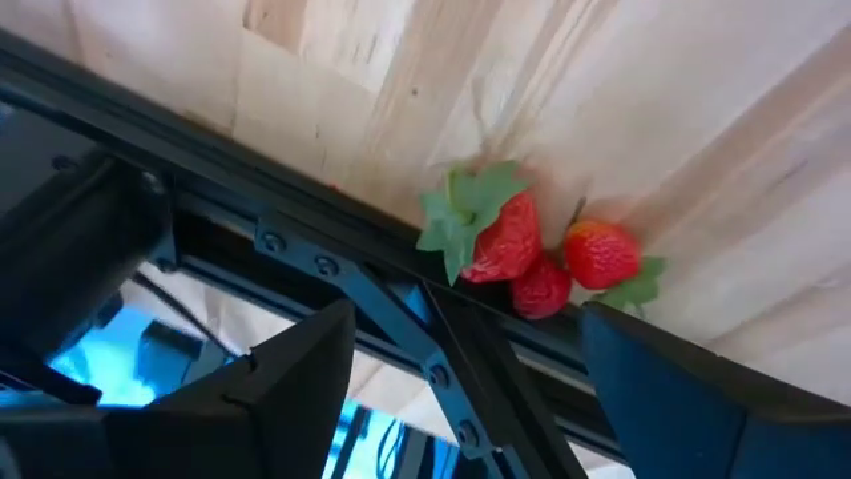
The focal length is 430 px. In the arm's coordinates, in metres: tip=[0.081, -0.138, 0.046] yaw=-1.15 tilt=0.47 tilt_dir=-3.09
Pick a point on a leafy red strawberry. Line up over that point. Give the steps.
Leafy red strawberry: at (483, 230)
Where the gripper would land: (480, 237)
Gap right in the picture ~ 0.001 m
Gap up in the picture ~ 0.001 m
Picture right, in the arm's axes = (cos(yaw), sin(yaw)) = (cos(-1.15), sin(-1.15)) = (0.408, -0.913)
Picture up, in the arm's axes = (-sin(yaw), cos(yaw)) = (0.913, 0.408)
Move = gap right * picture right + gap up * picture up = 0.001 * (0.408, -0.913) + 0.001 * (0.913, 0.408) = (0.001, -0.001) m
Target = tip + move = (0.081, -0.138) + (0.001, -0.001) = (0.082, -0.139) m
Length of the move = sqrt(0.001**2 + (-0.001)**2) = 0.001 m
Lined up before moving (within 0.02 m)? 0.001 < 0.02, so yes
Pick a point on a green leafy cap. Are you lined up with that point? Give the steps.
Green leafy cap: at (462, 206)
Where the gripper would land: (480, 237)
Gap right in the picture ~ -0.006 m
Gap up in the picture ~ 0.004 m
Picture right, in the arm's axes = (cos(yaw), sin(yaw)) = (cos(-1.15), sin(-1.15)) = (0.408, -0.913)
Picture up, in the arm's axes = (-sin(yaw), cos(yaw)) = (0.913, 0.408)
Move = gap right * picture right + gap up * picture up = -0.006 * (0.408, -0.913) + 0.004 * (0.913, 0.408) = (0.001, 0.007) m
Target = tip + move = (0.081, -0.138) + (0.001, 0.007) = (0.082, -0.131) m
Length of the move = sqrt(0.001**2 + 0.007**2) = 0.007 m
Lined up (within 0.02 m)? 0.007 < 0.02, so yes
